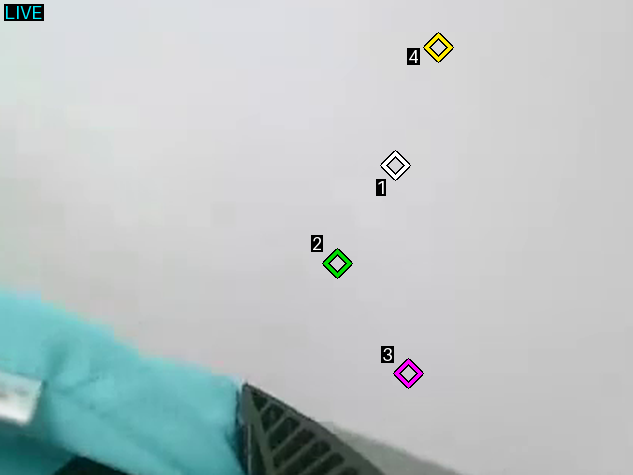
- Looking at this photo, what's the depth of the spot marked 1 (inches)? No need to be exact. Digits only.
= 21
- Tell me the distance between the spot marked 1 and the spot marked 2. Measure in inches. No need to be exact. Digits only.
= 4
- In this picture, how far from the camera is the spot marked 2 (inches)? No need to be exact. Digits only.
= 23
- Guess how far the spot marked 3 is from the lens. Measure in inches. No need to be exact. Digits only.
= 25
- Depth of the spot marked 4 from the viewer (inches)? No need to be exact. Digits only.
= 20
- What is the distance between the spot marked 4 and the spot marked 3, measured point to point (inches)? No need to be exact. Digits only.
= 12
